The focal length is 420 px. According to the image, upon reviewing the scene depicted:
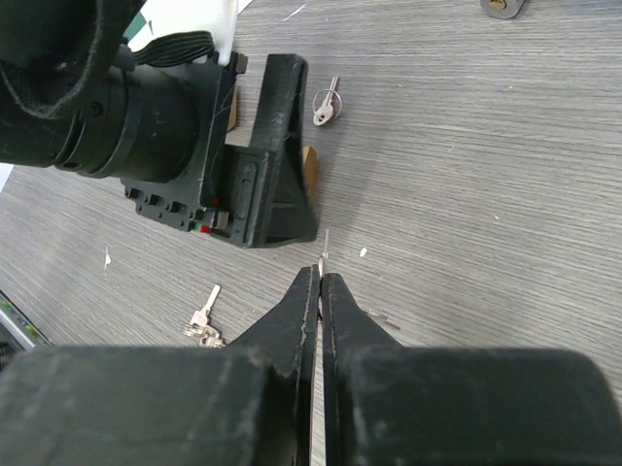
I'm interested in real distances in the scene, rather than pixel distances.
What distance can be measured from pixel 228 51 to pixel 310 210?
10.7cm

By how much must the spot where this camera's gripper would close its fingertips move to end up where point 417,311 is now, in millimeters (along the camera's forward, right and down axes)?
(88, 57, 27)

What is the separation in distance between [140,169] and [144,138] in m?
0.02

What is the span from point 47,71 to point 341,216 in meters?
0.18

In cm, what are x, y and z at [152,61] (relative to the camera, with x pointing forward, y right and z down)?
(23.1, -8.6, -9.3)

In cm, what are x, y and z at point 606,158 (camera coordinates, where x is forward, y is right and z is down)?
(20.6, 15.1, -3.8)

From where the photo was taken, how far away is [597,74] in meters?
0.22

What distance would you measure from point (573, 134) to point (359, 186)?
12.9 centimetres

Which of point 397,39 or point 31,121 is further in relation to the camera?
point 397,39

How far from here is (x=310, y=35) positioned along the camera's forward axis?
35.6 cm

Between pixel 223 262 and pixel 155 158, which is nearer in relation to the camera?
pixel 155 158

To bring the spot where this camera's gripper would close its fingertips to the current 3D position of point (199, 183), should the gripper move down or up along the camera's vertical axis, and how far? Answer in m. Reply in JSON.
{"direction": "up", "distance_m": 0.042}

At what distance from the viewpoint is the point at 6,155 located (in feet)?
0.53

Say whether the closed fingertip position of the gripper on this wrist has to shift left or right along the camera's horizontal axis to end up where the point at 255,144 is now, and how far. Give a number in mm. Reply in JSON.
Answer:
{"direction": "left", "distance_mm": 32}

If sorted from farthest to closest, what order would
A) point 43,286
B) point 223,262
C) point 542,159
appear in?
point 43,286, point 223,262, point 542,159

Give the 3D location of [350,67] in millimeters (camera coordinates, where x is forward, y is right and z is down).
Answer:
(320, 30, -127)

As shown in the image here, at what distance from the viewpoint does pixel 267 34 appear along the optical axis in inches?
15.26

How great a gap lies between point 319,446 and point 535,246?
16.0cm

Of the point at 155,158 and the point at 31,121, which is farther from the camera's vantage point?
the point at 155,158

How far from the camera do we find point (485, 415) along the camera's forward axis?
31mm

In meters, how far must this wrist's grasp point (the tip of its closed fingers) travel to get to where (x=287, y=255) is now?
0.15

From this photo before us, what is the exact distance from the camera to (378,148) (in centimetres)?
28.4

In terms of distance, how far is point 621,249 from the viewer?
192mm

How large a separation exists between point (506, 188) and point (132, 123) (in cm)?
19.3

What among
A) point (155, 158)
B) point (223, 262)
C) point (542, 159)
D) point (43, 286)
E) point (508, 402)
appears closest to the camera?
point (508, 402)

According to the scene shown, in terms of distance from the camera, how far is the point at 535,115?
0.764ft

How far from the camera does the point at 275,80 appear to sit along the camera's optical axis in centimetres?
21.3
